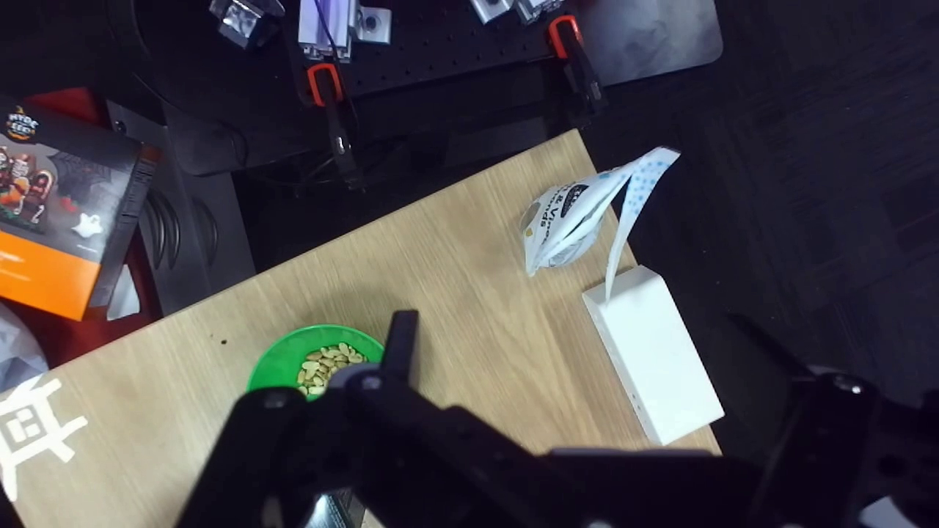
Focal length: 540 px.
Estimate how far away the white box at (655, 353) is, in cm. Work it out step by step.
True span ≈ 8.6 cm
Edges: (616, 371), (689, 338)
Span in the image = √((689 − 616)² + (371 − 338)²) = 80 px
Distance = focal length × true span / span in the image = 540 × 8.6 / 80 = 58.0 cm
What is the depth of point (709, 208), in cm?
141.3
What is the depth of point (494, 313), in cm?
61.5
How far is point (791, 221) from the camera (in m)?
1.43
